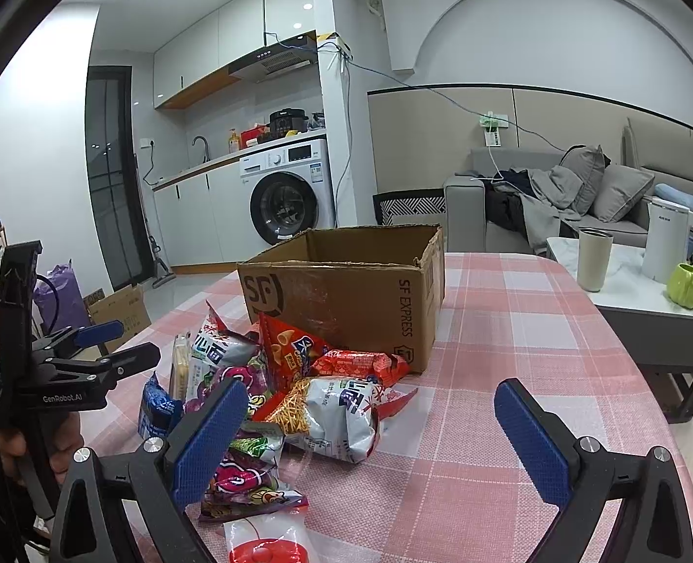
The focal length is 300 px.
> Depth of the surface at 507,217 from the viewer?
60.0 in
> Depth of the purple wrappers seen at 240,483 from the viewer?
5.5 in
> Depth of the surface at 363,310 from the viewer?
11.0 in
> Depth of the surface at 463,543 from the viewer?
4.7 in
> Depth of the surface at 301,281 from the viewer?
11.8 in
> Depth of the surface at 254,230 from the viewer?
95.9 in
